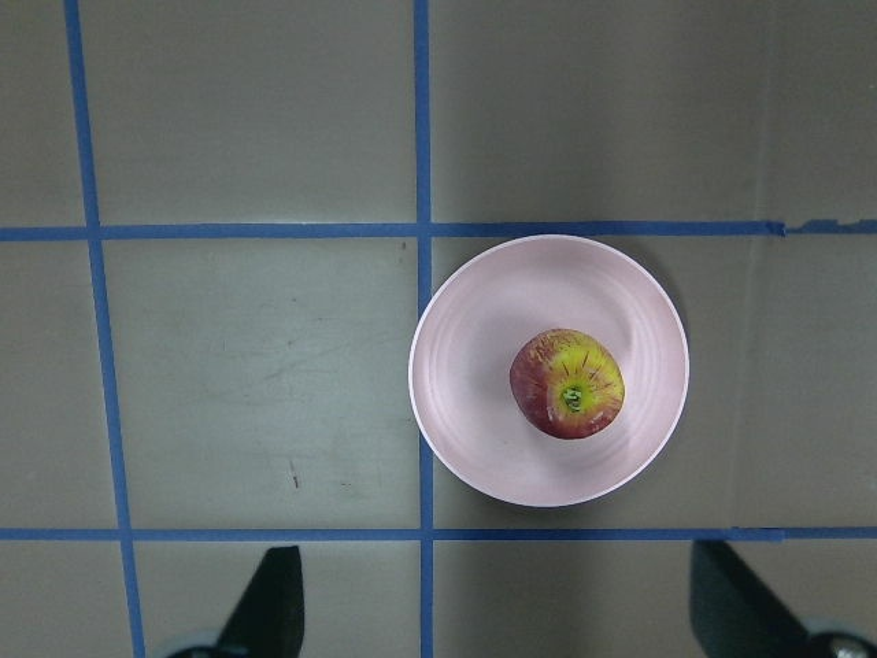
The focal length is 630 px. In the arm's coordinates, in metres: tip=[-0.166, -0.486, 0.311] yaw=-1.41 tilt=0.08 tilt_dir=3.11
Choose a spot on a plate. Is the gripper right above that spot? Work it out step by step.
Plate: pixel (473, 398)
Spot straight below the gripper: (465, 331)
Offset right in the picture: about 0.006 m
Offset up in the picture: about -0.051 m
Picture right, in the arm's axes = (cos(yaw), sin(yaw)) = (cos(-1.41), sin(-1.41)) = (0.160, -0.987)
Picture up, in the arm's axes = (-sin(yaw), cos(yaw)) = (0.987, 0.160)
Move = offset right * picture right + offset up * picture up = 0.006 * (0.160, -0.987) + (-0.051) * (0.987, 0.160) = (-0.049, -0.014) m
Target = tip + move = (-0.166, -0.486) + (-0.049, -0.014) = (-0.215, -0.500) m
Length of the move = sqrt((-0.049)^2 + (-0.014)^2) = 0.051 m
Lined up (within 0.02 m)? 0.051 >= 0.02, so no
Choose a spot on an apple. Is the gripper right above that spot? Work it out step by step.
Apple: pixel (567, 384)
Spot straight below the gripper: (465, 331)
Offset right in the picture: about 0.063 m
Offset up in the picture: about -0.021 m
Picture right, in the arm's axes = (cos(yaw), sin(yaw)) = (cos(-1.41), sin(-1.41)) = (0.160, -0.987)
Picture up, in the arm's axes = (-sin(yaw), cos(yaw)) = (0.987, 0.160)
Move = offset right * picture right + offset up * picture up = 0.063 * (0.160, -0.987) + (-0.021) * (0.987, 0.160) = (-0.011, -0.066) m
Target = tip + move = (-0.166, -0.486) + (-0.011, -0.066) = (-0.177, -0.552) m
Length of the move = sqrt((-0.011)^2 + (-0.066)^2) = 0.067 m
Lined up (within 0.02 m)? 0.067 >= 0.02, so no
